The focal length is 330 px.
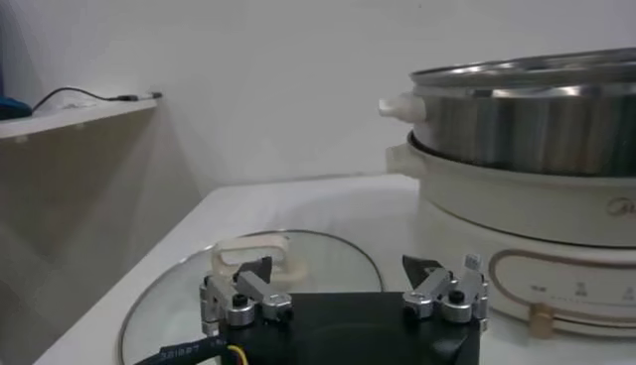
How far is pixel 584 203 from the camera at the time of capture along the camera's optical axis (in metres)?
0.232

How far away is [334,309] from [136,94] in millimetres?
713

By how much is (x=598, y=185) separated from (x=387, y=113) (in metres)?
0.178

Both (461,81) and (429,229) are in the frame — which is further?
(429,229)

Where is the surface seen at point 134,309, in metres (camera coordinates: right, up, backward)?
(-0.214, -0.143, -0.371)

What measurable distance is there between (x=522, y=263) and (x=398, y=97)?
0.627ft

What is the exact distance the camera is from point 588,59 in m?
0.400

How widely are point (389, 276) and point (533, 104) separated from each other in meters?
0.241

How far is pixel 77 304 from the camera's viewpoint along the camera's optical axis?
90.0 centimetres

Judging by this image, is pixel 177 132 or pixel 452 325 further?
pixel 177 132

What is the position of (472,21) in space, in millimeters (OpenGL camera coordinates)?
(281, 305, -601)

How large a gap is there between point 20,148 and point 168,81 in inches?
15.98

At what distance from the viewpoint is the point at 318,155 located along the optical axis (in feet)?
2.348

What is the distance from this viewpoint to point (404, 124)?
0.681m

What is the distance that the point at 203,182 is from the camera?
0.753 m

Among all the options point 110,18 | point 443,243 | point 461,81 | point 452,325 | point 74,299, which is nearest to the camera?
point 452,325

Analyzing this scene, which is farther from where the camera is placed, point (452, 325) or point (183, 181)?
point (183, 181)

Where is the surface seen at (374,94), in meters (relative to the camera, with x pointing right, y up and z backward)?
(0.108, 0.185, -0.663)

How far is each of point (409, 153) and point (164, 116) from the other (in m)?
0.571

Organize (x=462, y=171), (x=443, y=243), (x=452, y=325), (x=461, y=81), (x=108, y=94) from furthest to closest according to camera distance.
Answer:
(x=108, y=94) → (x=443, y=243) → (x=462, y=171) → (x=461, y=81) → (x=452, y=325)

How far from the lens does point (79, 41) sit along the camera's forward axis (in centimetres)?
65.9

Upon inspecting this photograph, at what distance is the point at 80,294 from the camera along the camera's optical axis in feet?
2.903

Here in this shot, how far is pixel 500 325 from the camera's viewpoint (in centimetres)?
29.5
